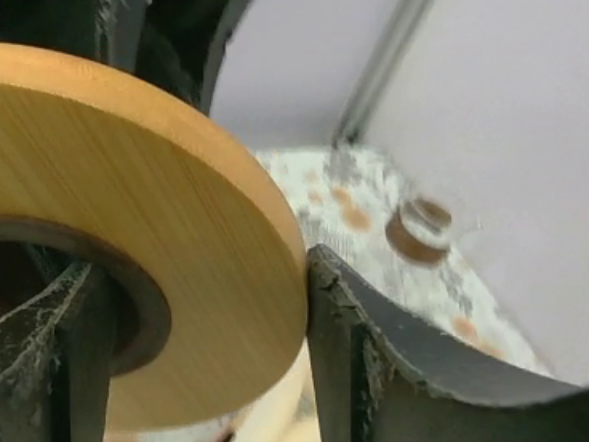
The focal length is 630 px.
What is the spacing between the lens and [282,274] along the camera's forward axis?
12.4 cm

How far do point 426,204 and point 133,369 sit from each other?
55.5 cm

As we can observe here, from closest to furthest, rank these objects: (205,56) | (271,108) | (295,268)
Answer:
(295,268)
(205,56)
(271,108)

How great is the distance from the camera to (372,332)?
0.310ft

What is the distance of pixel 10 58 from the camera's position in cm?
9.4

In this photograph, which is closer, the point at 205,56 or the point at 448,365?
the point at 448,365

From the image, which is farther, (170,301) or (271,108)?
(271,108)

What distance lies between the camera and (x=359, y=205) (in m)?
0.807

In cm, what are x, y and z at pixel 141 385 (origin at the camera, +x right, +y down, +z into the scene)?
(-3.7, 4.0, 15.1)

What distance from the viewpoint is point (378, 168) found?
0.880m

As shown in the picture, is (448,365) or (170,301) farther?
(170,301)

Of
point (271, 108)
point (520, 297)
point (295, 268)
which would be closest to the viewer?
point (295, 268)

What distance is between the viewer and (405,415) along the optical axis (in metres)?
0.070

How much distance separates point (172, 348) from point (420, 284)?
630mm

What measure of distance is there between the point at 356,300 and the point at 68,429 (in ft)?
0.163

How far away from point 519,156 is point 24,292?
2.191 feet

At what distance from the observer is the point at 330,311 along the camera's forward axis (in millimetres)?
111

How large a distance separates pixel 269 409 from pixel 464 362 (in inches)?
15.71

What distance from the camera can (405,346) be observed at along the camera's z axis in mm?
89

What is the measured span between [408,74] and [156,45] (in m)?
0.708

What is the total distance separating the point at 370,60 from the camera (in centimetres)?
87.4

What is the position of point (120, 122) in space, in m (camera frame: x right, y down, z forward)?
(-0.027, -0.016, 0.096)

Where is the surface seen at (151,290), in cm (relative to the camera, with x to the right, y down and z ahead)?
(-2.9, 1.4, 12.4)
